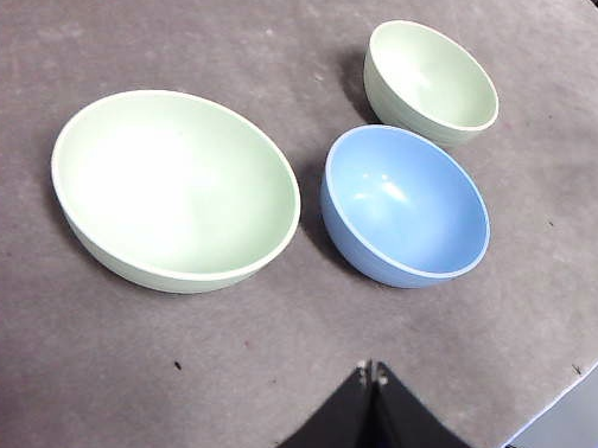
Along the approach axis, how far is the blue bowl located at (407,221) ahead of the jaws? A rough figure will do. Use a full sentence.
The along-axis distance from the fingertips to the blue bowl located at (407,221) works out to 0.32m.
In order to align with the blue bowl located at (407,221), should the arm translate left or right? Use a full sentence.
In the photo, the blue bowl located at (407,221) is found to the right of the gripper.
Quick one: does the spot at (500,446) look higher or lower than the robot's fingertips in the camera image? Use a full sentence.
In the camera image, the spot at (500,446) appears lower than the robot's fingertips.
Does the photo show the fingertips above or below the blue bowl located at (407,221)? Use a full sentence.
The fingertips appear below the blue bowl located at (407,221) in the photo.
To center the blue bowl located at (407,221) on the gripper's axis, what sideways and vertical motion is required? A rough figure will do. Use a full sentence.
It's 0.03m to the right and 0.04m down in the gripper's frame.
